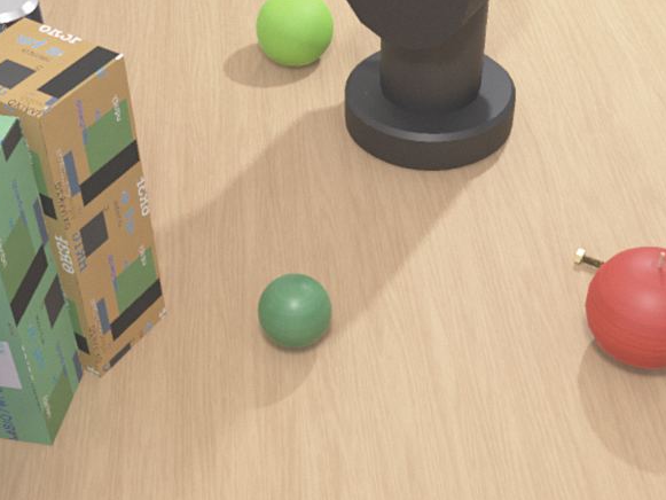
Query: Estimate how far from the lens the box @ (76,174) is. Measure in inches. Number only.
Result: 23.9
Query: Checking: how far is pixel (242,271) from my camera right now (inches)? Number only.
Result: 30.5
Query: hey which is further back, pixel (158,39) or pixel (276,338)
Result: pixel (158,39)
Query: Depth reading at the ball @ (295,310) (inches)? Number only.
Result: 27.2
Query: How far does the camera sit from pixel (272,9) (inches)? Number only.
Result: 36.2
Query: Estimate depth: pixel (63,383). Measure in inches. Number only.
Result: 26.5
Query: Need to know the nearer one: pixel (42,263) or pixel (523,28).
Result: pixel (42,263)
